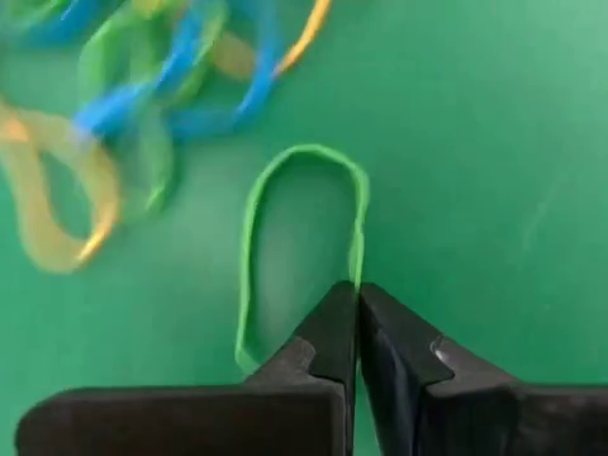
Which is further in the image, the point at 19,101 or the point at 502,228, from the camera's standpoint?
the point at 19,101

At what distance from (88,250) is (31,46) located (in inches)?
2.73

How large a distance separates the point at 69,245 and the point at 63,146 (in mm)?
31

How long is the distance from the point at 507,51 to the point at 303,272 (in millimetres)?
87

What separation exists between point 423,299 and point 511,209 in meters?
0.034

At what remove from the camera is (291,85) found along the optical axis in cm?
12.3

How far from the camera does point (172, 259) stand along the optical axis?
0.392 feet

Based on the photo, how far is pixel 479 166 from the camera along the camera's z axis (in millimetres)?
113

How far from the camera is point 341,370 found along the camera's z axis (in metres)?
0.061

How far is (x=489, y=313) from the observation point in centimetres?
10.7

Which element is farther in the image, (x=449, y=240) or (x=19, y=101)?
(x=19, y=101)

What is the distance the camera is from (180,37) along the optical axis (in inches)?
4.88

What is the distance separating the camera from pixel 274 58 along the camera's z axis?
12.4cm

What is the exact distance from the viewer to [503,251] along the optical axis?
109mm

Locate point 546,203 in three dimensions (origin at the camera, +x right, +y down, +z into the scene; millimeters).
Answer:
(66, -7, 109)

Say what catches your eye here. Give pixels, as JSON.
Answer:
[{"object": "green band", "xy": [295, 247]}]

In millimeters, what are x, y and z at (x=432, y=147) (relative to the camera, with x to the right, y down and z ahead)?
(36, -23, 115)
